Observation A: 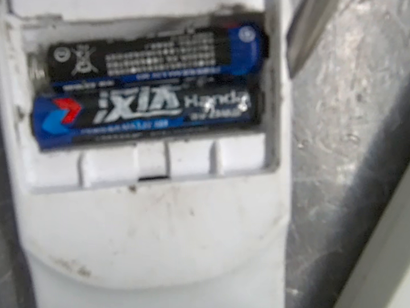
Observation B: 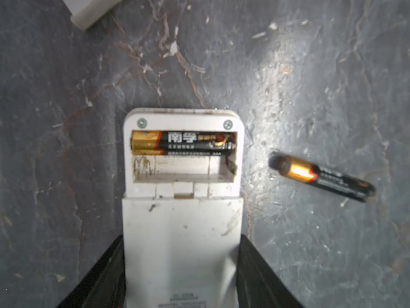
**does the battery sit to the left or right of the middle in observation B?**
right

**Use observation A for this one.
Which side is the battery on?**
left

